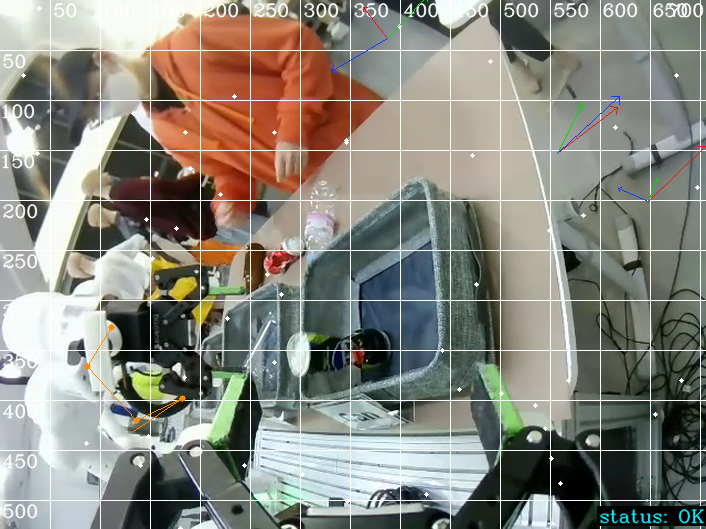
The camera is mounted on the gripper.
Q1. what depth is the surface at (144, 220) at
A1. Close to 83.5 inches.

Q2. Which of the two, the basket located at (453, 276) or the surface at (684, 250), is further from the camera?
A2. The surface at (684, 250) is further.

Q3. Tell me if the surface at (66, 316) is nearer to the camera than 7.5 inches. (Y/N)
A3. N

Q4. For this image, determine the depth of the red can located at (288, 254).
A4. The red can located at (288, 254) sits about 34.9 inches away.

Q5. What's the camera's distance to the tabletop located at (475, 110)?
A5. Estimated at 19.9 inches.

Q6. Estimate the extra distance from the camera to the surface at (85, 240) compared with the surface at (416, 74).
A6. 132.6 inches.

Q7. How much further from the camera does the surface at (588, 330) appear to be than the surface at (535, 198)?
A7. 24.9 inches.

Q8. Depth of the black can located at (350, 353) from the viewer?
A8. The camera is 19.7 inches from the black can located at (350, 353).

